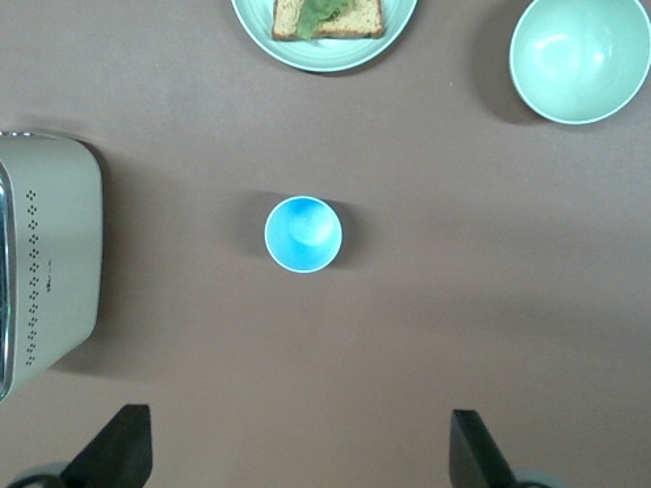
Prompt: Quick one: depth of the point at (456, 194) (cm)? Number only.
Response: 57.0

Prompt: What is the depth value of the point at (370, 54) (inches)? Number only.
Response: 20.7

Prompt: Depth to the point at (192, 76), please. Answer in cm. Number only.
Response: 56.2

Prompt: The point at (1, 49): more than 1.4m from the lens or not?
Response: no

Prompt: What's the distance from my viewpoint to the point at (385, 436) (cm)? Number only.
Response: 63.5

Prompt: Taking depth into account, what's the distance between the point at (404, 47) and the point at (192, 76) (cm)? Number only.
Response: 23.4

